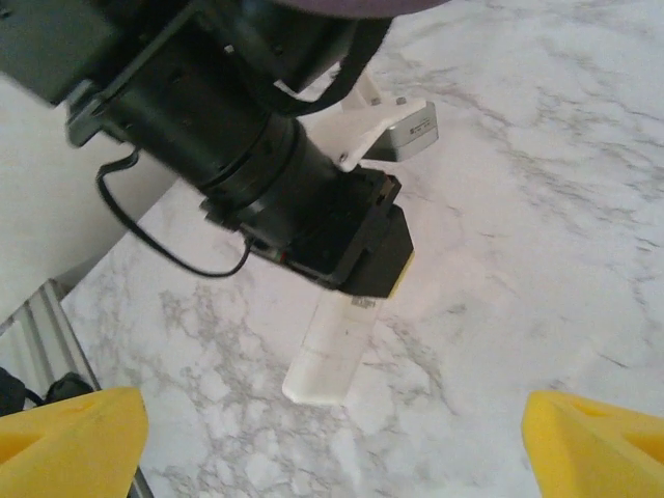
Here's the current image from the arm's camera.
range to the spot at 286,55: 0.143 metres
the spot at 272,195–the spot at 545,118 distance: 0.317 metres
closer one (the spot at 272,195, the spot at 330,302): the spot at 272,195
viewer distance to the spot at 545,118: 0.381 metres
